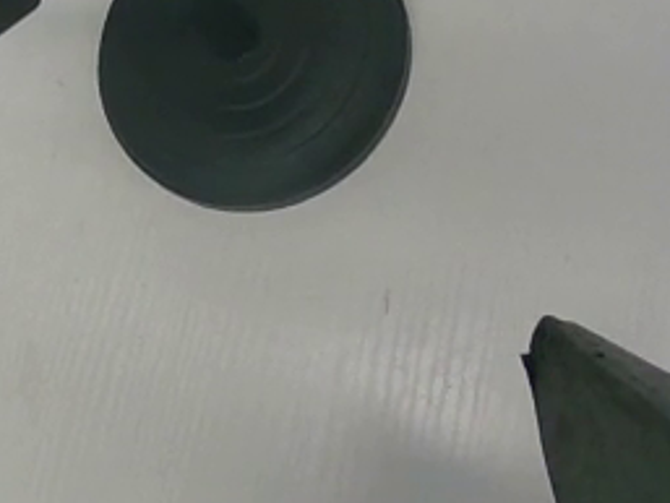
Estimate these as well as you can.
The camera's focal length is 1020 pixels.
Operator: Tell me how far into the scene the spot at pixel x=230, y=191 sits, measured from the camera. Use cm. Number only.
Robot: 34.5
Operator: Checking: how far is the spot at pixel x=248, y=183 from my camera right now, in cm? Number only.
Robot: 34.4
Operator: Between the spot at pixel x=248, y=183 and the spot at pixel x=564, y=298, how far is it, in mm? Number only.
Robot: 109
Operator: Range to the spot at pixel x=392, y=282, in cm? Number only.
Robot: 33.9
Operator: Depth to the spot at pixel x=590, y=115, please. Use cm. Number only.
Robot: 33.6
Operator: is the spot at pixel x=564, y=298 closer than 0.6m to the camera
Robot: yep
